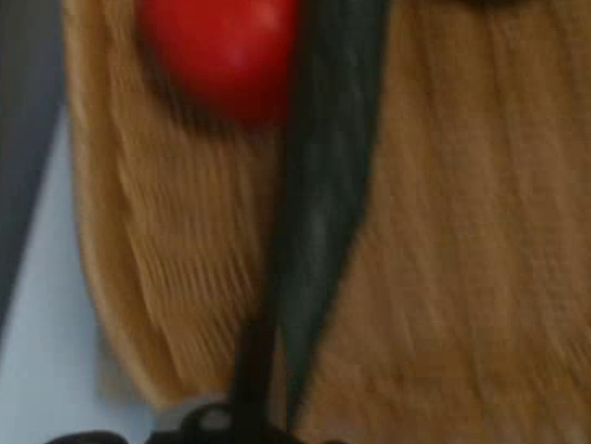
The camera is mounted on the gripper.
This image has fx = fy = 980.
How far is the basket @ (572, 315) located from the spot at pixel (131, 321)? 16.8 centimeters
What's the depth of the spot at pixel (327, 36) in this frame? 34.4 centimeters
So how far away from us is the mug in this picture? Not visible
